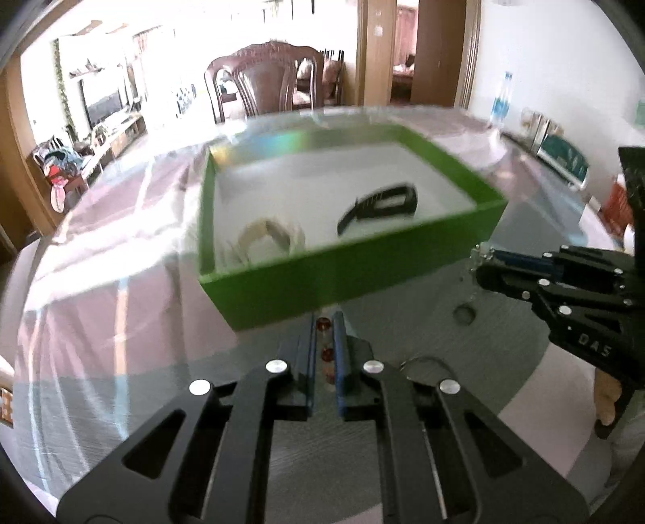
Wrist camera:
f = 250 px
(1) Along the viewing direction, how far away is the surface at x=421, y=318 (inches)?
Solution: Close to 7.6 in.
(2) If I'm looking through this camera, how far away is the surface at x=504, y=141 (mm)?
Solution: Looks like 499 mm.
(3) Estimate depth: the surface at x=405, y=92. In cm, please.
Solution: Somewhere near 342.6 cm.
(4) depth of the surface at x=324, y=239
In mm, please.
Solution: About 252 mm.
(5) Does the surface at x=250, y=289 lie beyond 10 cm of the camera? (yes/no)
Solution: Yes.
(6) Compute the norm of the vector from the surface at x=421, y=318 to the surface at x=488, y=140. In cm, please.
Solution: About 61.7 cm, straight-line.
